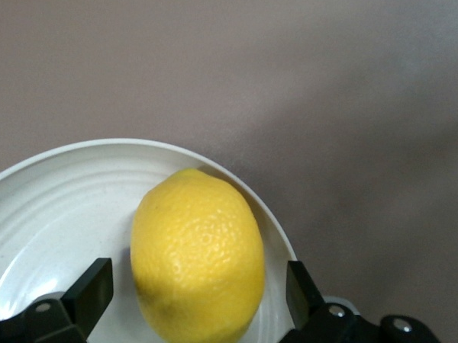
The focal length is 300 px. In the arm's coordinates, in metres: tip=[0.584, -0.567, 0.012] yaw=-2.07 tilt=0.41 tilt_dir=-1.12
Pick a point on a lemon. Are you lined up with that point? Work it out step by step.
Lemon: at (198, 248)
Spot straight below the gripper: (199, 275)
Gap right in the picture ≈ -0.009 m
Gap up in the picture ≈ 0.015 m
Picture right, in the arm's axes = (cos(yaw), sin(yaw)) = (cos(-2.07), sin(-2.07)) = (-0.479, -0.878)
Picture up, in the arm's axes = (-sin(yaw), cos(yaw)) = (0.878, -0.479)
Move = gap right × picture right + gap up × picture up = -0.009 × (-0.479, -0.878) + 0.015 × (0.878, -0.479) = (0.017, 0.001) m
New position = tip + move = (0.584, -0.567) + (0.017, 0.001) = (0.601, -0.566) m
Length of the move = √(0.017² + 0.001²) = 0.017 m
Lined up (within 0.02 m)? 0.017 < 0.02, so yes
